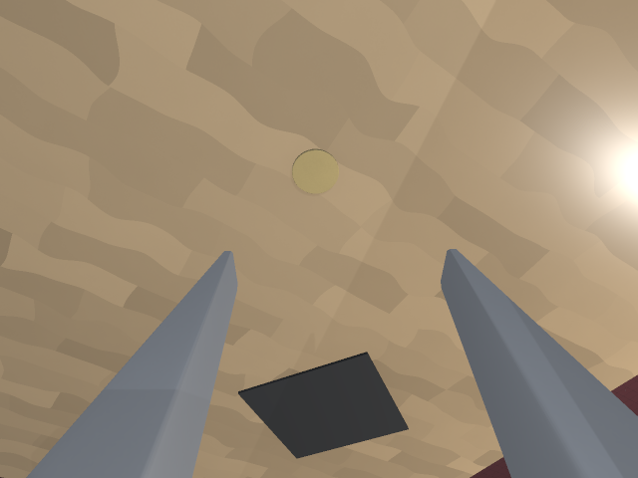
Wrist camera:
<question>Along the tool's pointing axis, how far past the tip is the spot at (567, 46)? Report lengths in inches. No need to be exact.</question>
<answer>About 4 in, forward only.</answer>
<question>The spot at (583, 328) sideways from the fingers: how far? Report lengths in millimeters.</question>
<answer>It comes to 185 mm to the right.</answer>
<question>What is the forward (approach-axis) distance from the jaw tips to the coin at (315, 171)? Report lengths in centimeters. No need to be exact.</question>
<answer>Roughly 9 cm ahead of the tips.</answer>
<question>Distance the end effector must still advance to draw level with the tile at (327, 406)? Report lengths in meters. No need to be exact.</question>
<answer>0.09 m in the pointing direction.</answer>
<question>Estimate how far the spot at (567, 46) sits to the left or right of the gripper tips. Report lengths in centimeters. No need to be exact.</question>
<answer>For the spot at (567, 46): 11 cm to the right.</answer>
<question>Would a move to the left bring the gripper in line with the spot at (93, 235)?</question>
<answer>Yep</answer>
